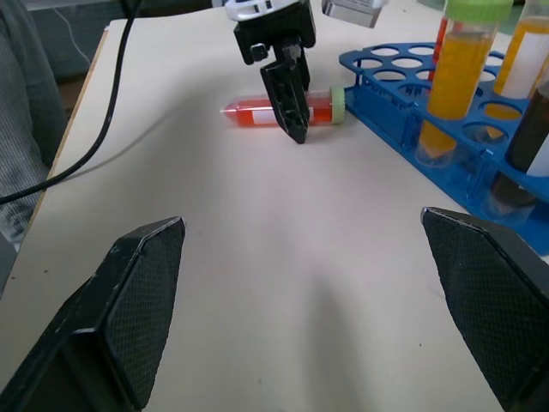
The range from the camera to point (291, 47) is 27 cm.
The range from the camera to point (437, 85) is 24 cm.
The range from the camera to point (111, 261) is 7 cm.
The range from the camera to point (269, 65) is 27 cm.
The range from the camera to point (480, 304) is 7 cm.
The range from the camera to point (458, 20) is 21 cm.
